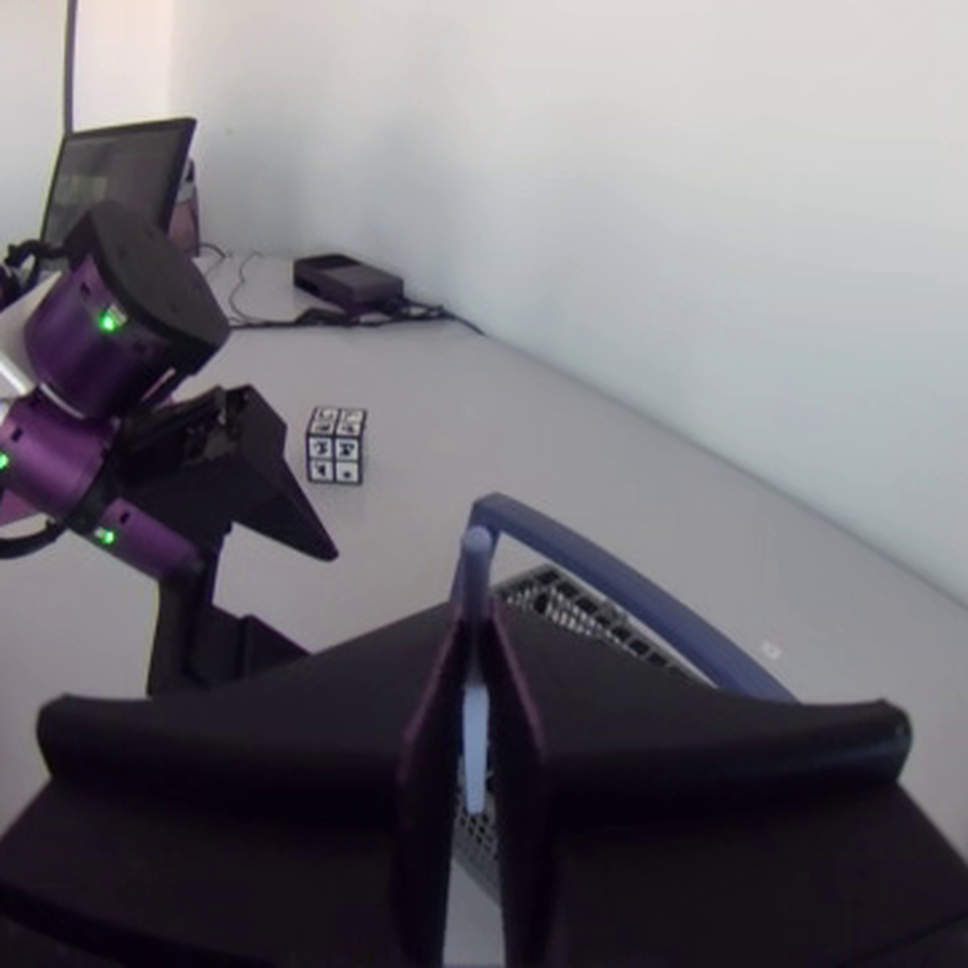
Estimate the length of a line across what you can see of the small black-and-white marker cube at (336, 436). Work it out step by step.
True size ≈ 8.1 cm
Edge pixels: (336, 407), (336, 482)
Size in pixels = 482 - 407 = 75 px
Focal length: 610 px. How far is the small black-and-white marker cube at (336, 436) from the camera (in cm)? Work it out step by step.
Distance = focal length · true size / size in pixels = 610 · 8.1 / 75 = 65.9 cm
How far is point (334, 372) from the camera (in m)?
0.879
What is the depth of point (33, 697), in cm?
35.6
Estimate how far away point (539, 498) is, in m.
0.667
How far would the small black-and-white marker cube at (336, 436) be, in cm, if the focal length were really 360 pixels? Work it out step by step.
Distance = focal length · true size / size in pixels = 360 · 8.1 / 75 = 38.9 cm
